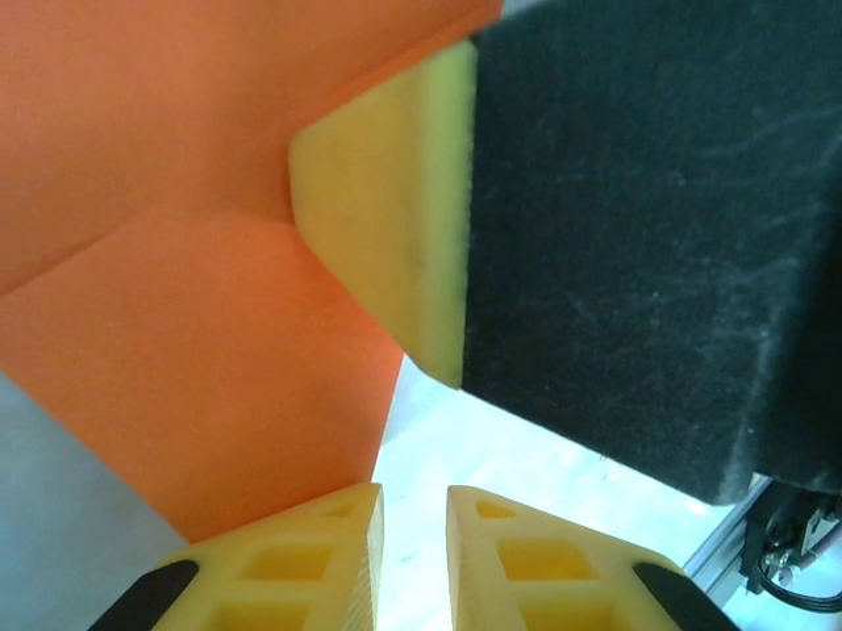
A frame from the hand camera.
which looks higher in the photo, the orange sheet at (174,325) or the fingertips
the orange sheet at (174,325)
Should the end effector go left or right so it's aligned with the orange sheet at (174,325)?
left
